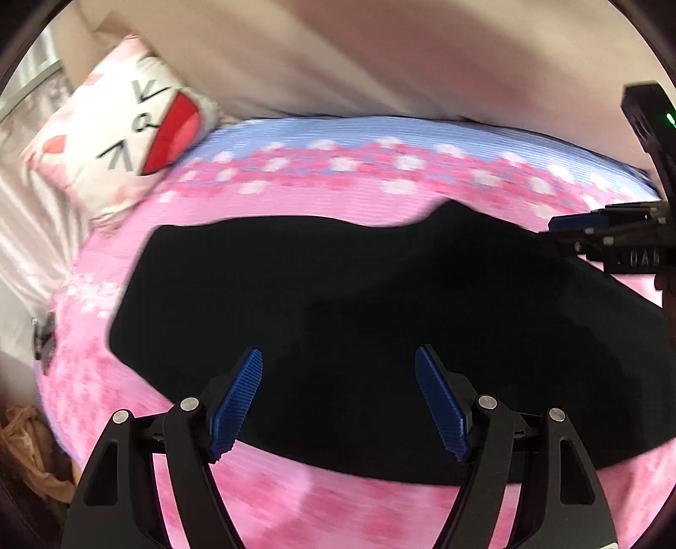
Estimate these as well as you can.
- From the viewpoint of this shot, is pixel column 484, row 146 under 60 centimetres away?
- yes
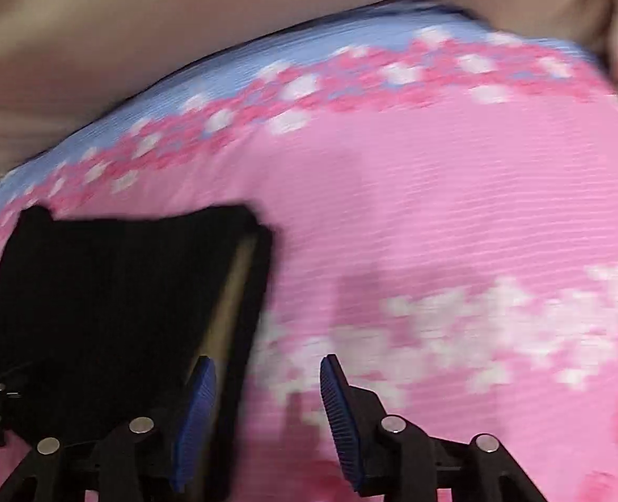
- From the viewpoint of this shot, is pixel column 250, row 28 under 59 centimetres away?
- yes
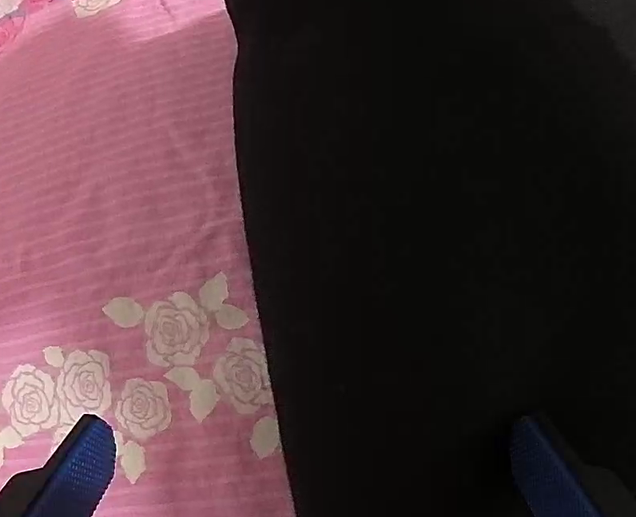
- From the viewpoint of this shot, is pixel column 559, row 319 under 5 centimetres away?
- no
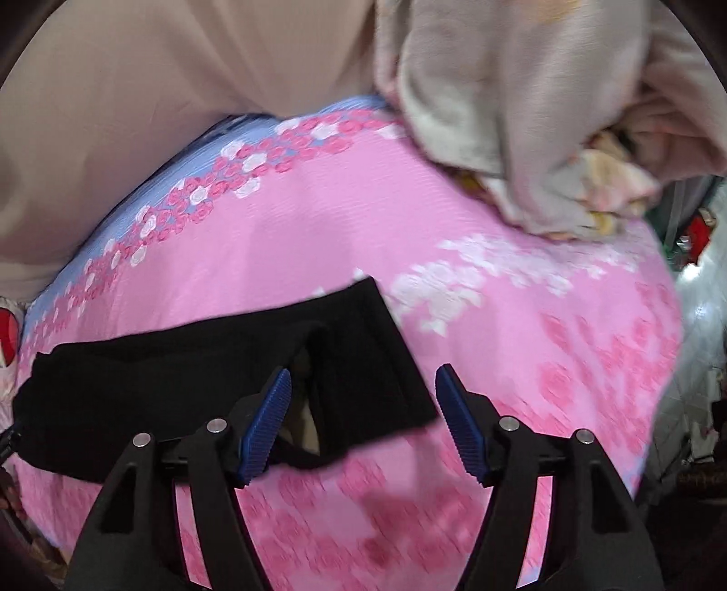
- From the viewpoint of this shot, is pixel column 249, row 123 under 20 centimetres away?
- no
